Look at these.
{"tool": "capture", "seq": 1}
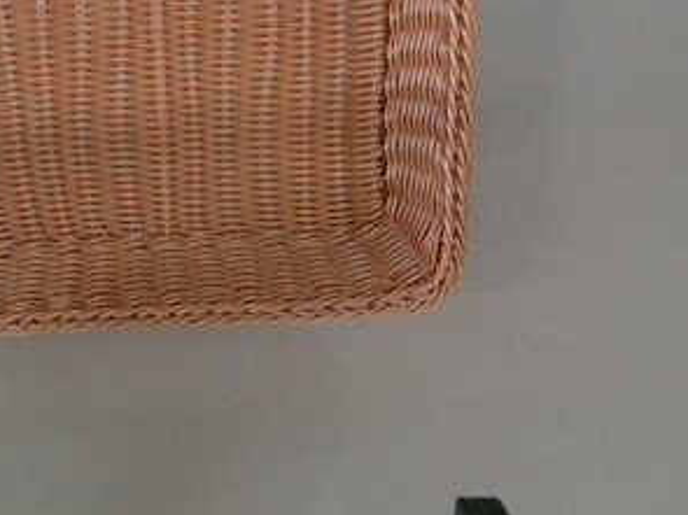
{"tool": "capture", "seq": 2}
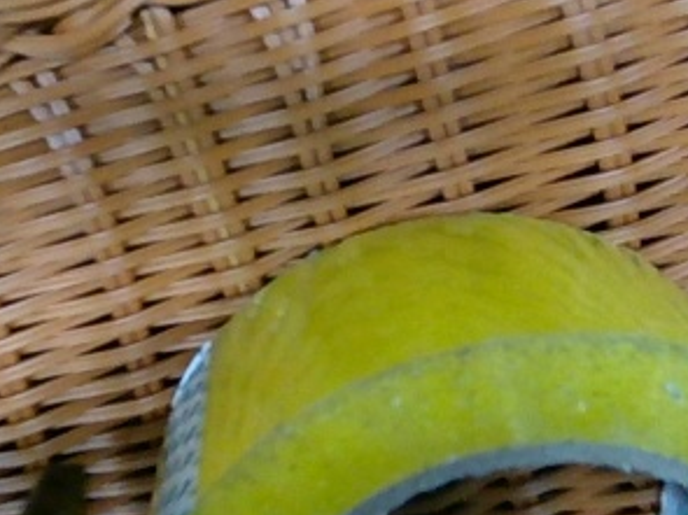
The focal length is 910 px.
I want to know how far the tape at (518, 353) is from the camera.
Somewhere near 4.3 inches.
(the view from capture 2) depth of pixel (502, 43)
Estimated at 5.9 inches.
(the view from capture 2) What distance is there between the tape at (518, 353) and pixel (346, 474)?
About 1.0 inches apart.
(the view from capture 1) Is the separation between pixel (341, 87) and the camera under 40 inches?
Yes.
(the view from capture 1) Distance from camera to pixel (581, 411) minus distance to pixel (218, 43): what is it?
Roughly 5.4 inches farther from the camera.
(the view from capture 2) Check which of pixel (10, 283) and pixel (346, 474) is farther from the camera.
Pixel (10, 283).
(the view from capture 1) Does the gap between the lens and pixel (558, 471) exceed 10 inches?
Yes.
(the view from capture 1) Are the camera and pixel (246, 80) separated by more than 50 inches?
No.
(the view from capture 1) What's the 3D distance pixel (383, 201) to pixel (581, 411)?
About 8.5 inches apart.
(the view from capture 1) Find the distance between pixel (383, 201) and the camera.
Close to 22.6 inches.
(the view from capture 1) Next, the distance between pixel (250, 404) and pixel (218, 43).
Straight line: 9.5 inches.
